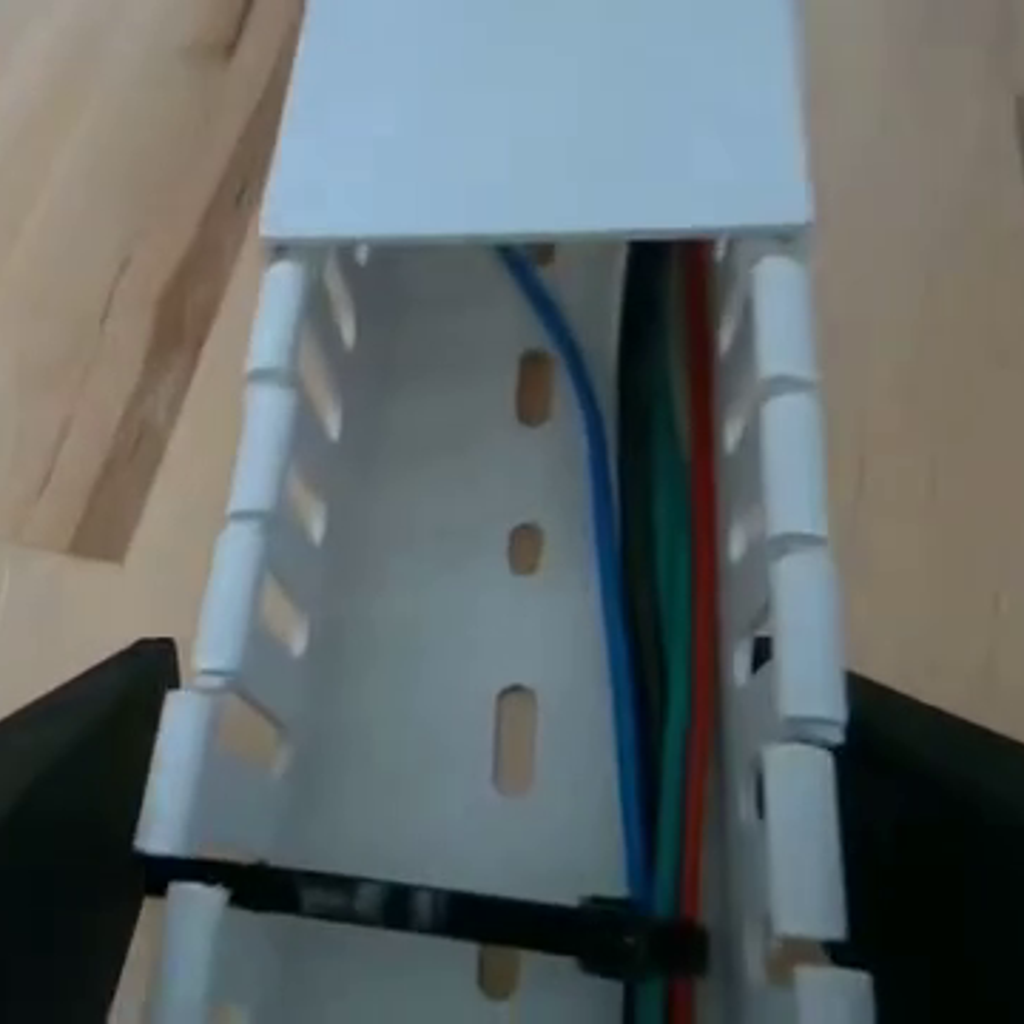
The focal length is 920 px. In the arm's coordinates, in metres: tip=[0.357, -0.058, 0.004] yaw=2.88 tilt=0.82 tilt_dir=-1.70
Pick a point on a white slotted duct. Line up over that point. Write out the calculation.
White slotted duct: pixel (521, 615)
Going straight down, the gripper lands at: (468, 691)
Gap right in the picture ≈ 0.007 m
Gap up in the picture ≈ 0.009 m
Picture right, in the arm's axes = (cos(yaw), sin(yaw)) = (cos(2.88), sin(2.88)) = (-0.966, 0.259)
Picture up, in the arm's axes = (-sin(yaw), cos(yaw)) = (-0.259, -0.966)
Move = gap right × picture right + gap up × picture up = 0.007 × (-0.966, 0.259) + 0.009 × (-0.259, -0.966) = (-0.009, -0.007) m
Target = tip + move = (0.357, -0.058) + (-0.009, -0.007) = (0.348, -0.065) m
Distance to move = √((-0.009)² + (-0.007)²) = 0.011 m
Lined up to begin with (within 0.02 m)? 0.011 < 0.02, so yes
